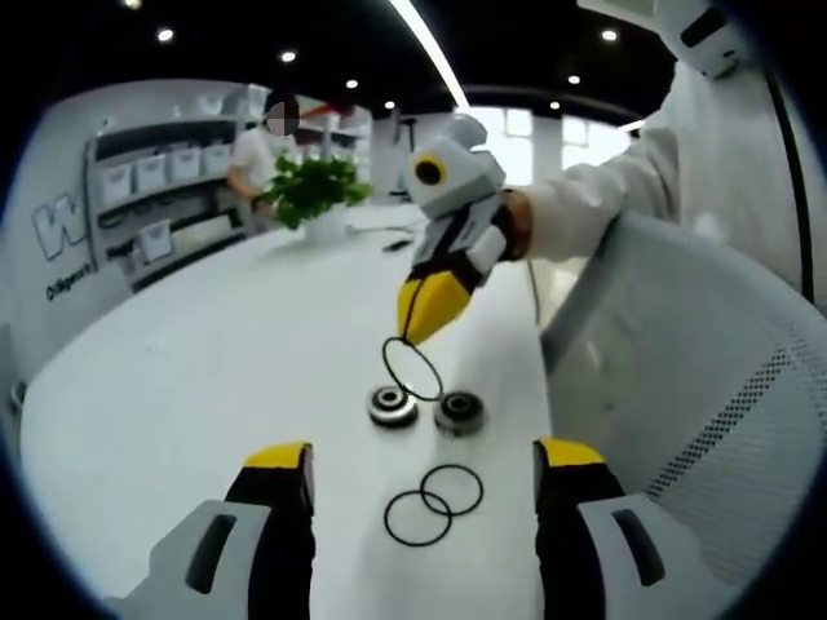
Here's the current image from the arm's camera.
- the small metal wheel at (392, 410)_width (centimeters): 4
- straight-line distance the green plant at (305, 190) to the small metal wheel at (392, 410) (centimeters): 74
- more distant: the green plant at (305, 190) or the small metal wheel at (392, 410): green plant
